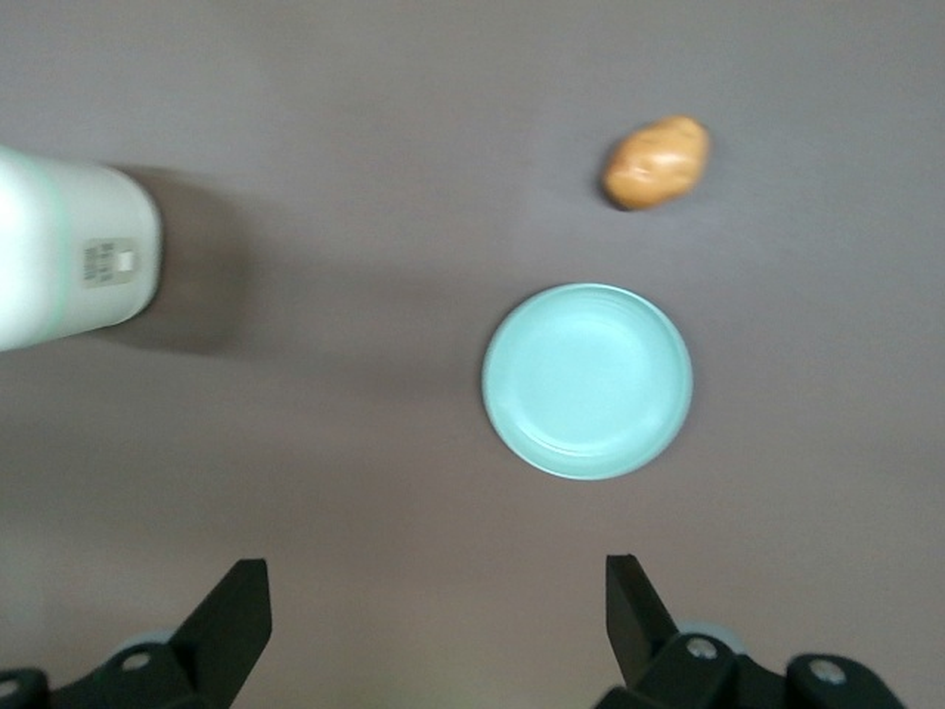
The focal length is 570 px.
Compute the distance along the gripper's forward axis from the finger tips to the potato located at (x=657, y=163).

35.3 centimeters

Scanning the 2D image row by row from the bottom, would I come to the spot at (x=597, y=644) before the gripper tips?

Yes

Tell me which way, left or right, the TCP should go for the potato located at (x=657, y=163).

Right

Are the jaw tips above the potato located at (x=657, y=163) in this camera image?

No

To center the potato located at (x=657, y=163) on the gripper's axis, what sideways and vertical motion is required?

Right: 16.0 centimeters and up: 17.3 centimeters

